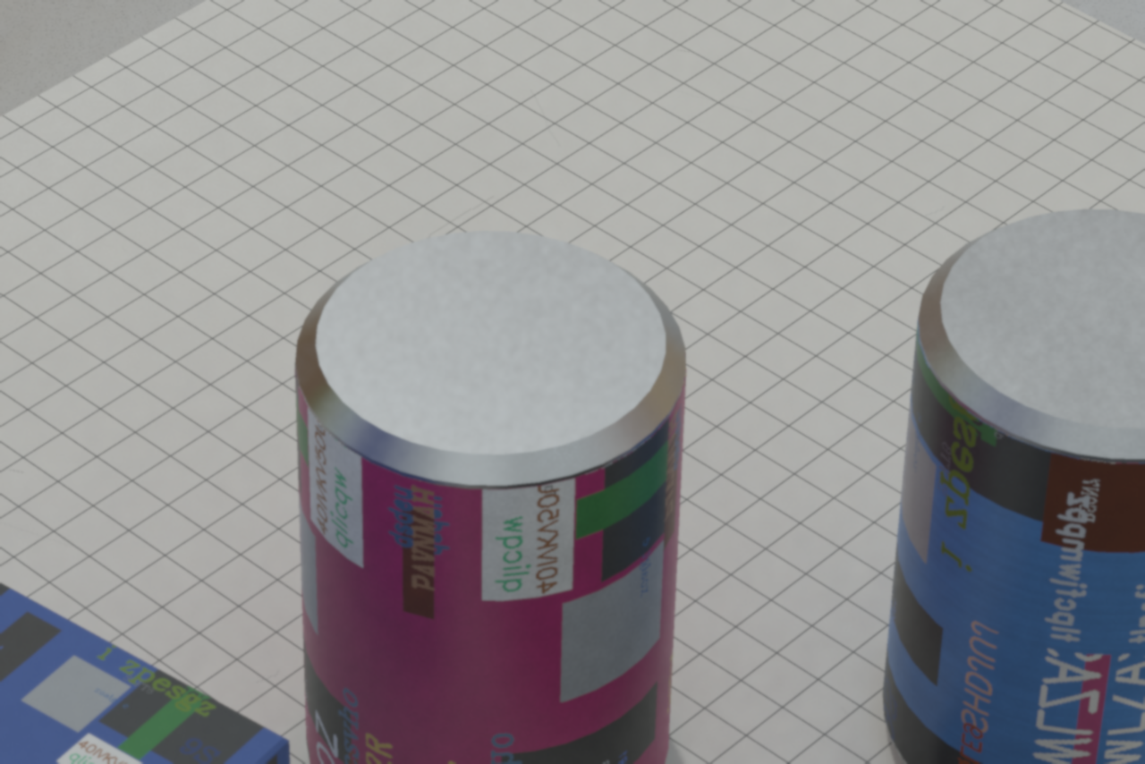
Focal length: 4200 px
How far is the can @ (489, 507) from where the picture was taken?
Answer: ~30.3 in
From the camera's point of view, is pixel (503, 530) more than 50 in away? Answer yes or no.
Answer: no
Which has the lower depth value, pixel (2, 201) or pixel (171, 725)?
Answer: pixel (171, 725)
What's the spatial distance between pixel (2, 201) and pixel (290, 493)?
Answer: ~5.0 in
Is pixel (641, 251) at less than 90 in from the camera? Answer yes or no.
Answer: yes
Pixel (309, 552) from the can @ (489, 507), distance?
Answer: ~2.1 in
